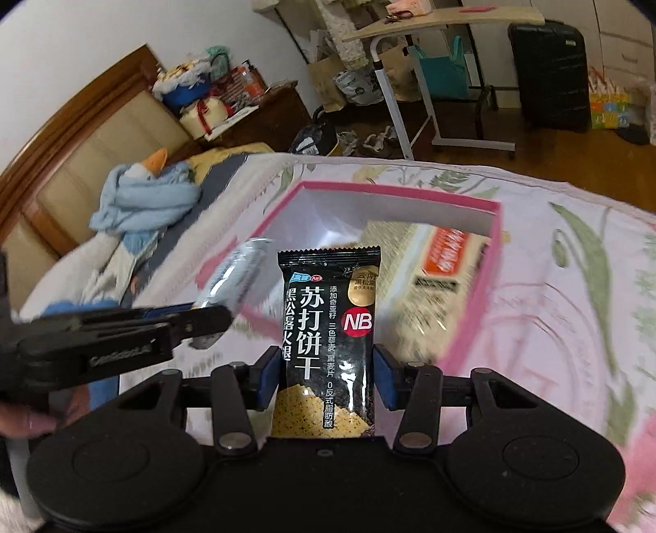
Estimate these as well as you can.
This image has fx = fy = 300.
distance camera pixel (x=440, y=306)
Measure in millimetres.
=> 249 mm
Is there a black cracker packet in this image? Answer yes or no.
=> yes
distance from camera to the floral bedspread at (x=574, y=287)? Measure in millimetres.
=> 275 mm
